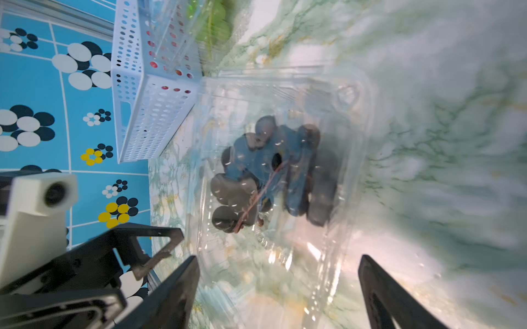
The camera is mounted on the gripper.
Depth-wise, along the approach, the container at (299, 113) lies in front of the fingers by 96 mm.
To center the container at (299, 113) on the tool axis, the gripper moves 21 mm to the right and 51 mm up.
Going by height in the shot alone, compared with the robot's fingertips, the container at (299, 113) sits higher.
